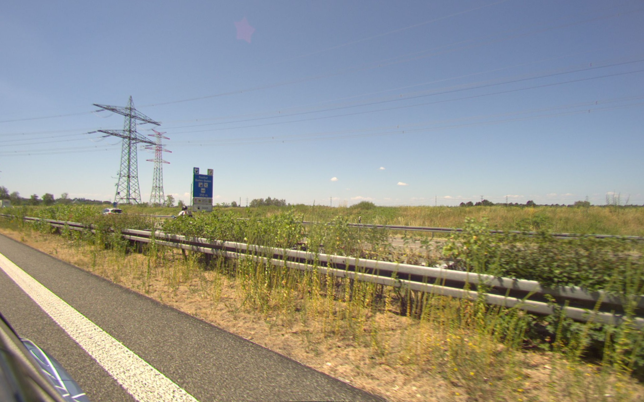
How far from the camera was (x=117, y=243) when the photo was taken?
9755 mm

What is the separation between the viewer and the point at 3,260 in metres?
9.04

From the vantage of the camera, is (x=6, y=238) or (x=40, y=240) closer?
(x=40, y=240)

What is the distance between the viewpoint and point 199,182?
154 ft

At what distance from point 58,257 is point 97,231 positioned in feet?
5.63

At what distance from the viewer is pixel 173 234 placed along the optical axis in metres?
7.89

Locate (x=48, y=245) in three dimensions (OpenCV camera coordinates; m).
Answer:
(-10.05, 1.67, 12.53)

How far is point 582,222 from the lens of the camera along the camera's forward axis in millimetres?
19969

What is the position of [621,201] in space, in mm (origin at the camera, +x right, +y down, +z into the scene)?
(18501, 71, 20376)

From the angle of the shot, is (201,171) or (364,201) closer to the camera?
(364,201)

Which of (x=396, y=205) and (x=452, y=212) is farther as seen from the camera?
(x=396, y=205)

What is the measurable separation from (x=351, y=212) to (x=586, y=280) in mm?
29237

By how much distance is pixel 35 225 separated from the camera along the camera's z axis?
19165 mm

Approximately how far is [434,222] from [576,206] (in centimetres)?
912

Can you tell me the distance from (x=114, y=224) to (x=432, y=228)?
60.2 feet

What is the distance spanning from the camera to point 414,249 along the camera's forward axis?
14.6ft

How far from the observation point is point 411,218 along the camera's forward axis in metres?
27.7

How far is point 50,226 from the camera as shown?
1606cm

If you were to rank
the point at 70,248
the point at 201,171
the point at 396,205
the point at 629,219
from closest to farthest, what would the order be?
the point at 70,248, the point at 629,219, the point at 396,205, the point at 201,171

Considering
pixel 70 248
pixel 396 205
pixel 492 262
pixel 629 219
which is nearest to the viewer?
pixel 492 262

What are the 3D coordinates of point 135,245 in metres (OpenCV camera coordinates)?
(-5.79, 1.42, 10.66)

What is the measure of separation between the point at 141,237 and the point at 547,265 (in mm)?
9456

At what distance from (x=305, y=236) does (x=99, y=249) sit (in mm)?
8973
